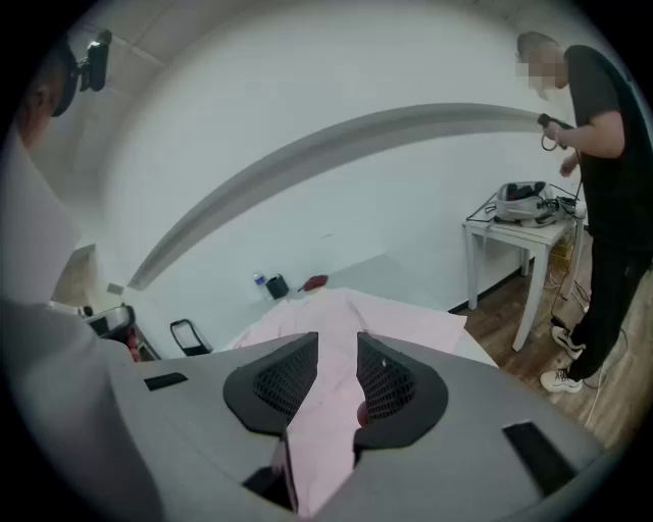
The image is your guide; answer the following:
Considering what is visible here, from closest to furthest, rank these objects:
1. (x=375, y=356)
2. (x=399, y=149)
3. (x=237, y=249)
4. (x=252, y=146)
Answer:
(x=375, y=356)
(x=252, y=146)
(x=399, y=149)
(x=237, y=249)

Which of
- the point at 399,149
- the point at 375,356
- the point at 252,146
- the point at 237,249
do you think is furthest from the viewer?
the point at 237,249

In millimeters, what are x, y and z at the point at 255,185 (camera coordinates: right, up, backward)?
(-447, 438, -806)

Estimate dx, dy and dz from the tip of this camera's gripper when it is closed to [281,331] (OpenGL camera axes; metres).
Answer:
(-0.197, -0.242, -0.468)

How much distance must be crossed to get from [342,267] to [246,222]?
2.160 feet

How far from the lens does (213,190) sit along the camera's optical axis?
0.675 meters

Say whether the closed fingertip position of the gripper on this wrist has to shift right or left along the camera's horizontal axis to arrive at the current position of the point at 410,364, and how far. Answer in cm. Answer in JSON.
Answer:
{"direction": "right", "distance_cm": 4.5}

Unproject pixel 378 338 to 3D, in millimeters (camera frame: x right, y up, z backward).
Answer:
(31, -54, -94)

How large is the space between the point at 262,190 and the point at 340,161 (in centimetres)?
47.1

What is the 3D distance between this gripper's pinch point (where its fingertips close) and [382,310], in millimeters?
424

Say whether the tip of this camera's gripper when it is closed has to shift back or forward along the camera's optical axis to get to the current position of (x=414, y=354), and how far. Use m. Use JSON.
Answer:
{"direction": "back", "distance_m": 0.036}

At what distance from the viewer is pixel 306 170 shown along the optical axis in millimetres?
780

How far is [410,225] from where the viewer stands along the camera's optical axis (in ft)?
2.798

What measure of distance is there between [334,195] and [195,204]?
0.813 meters

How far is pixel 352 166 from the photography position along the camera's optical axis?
0.767 m

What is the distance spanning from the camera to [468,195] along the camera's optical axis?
2.528ft

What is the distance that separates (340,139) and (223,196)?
2.517 feet

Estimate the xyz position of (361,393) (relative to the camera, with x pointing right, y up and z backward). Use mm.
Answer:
(60, -268, -248)

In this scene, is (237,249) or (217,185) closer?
(217,185)

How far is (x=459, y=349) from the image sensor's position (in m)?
0.243

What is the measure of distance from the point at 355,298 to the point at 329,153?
29.87 inches

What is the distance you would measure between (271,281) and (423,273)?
98.0cm

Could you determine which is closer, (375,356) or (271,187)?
(375,356)

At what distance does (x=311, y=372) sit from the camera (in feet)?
0.326

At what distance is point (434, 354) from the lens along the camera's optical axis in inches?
2.67

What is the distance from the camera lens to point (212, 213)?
85.5 centimetres
